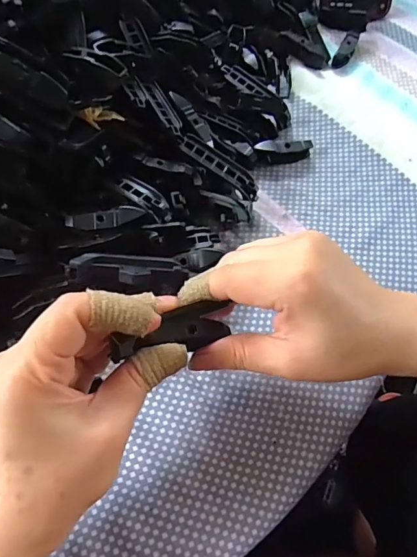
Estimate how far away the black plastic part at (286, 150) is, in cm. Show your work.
Edges: (253, 148), (312, 146)
Actual span ≈ 5.1 cm
Span in the image = √((312 - 253)² + (148 - 146)²) = 59 px
Focal length ≈ 430 px
Distance from the camera = focal length · actual span / span in the image = 430 · 5.1 / 59 = 37.2 cm
